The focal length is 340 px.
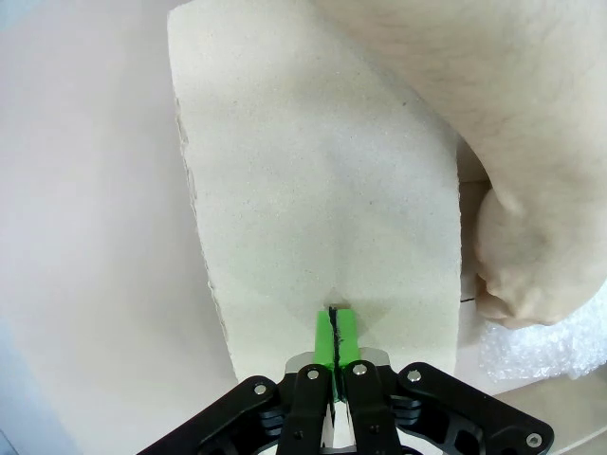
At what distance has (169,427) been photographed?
322 millimetres

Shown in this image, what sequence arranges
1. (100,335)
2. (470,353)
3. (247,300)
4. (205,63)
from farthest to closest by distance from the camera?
(100,335), (470,353), (247,300), (205,63)

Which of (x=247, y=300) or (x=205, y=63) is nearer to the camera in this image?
(x=205, y=63)

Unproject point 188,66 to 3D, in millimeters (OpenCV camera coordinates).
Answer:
(-46, -66, 123)

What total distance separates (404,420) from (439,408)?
0.02 meters

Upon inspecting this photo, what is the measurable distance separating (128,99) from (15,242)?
21.1 cm

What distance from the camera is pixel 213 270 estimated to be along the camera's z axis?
147 millimetres

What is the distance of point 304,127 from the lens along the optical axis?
132 mm

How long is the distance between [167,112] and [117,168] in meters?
0.06

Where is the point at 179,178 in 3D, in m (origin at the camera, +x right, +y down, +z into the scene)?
(-0.092, -0.040, 0.247)

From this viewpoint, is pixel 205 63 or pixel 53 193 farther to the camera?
pixel 53 193

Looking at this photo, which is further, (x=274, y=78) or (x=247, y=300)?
(x=247, y=300)

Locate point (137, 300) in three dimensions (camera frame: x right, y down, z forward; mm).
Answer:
(-146, 62, 278)

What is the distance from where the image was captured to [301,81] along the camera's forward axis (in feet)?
0.42

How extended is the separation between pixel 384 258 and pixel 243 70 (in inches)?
3.81

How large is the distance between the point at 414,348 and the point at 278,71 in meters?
0.14

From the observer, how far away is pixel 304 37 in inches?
4.76

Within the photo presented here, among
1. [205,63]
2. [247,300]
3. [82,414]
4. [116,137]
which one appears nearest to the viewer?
[205,63]

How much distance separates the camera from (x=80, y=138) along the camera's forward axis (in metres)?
0.24

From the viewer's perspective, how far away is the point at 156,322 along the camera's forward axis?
28.3 centimetres

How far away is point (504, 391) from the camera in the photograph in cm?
28.1

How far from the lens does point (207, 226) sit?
14.2cm

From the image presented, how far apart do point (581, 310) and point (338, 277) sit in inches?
11.38
